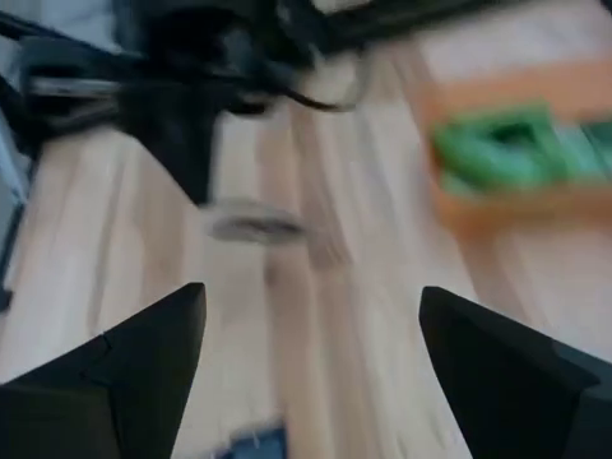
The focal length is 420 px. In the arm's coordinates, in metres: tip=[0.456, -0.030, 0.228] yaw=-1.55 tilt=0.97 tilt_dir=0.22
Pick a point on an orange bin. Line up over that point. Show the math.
Orange bin: at (584, 88)
Going straight down, the gripper lands at: (378, 431)
Error right in the image ≈ 0.213 m
Error up in the image ≈ 0.259 m
Image right, in the arm's axes = (cos(yaw), sin(yaw)) = (cos(-1.55), sin(-1.55)) = (0.021, -1.000)
Image up, in the arm's axes = (-sin(yaw), cos(yaw)) = (1.000, 0.021)
Move = error right × image right + error up × image up = 0.213 × (0.021, -1.000) + 0.259 × (1.000, 0.021) = (0.263, -0.208) m
Target = tip + move = (0.456, -0.030) + (0.263, -0.208) = (0.719, -0.238) m
Length of the move = √(0.263² + (-0.208)²) = 0.335 m
Lined up already (within 0.02 m)? 0.335 ≥ 0.02, so no
